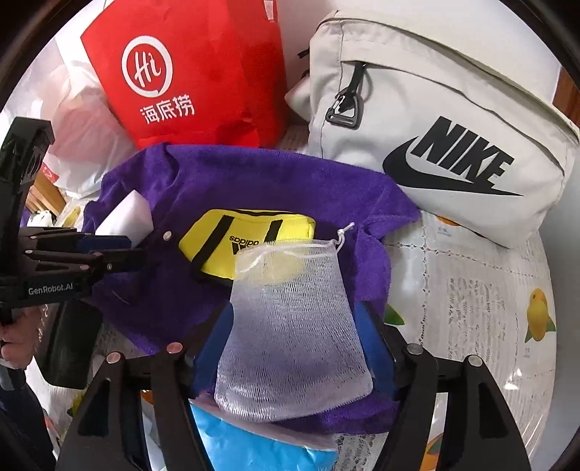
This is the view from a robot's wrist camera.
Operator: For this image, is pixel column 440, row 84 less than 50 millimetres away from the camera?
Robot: No.
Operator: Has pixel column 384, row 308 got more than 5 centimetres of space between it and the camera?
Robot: Yes.
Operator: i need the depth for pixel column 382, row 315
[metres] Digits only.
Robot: 0.132
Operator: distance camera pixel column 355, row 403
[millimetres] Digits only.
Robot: 99
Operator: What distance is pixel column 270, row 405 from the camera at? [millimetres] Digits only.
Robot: 94
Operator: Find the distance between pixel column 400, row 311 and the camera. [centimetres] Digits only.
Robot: 15.7
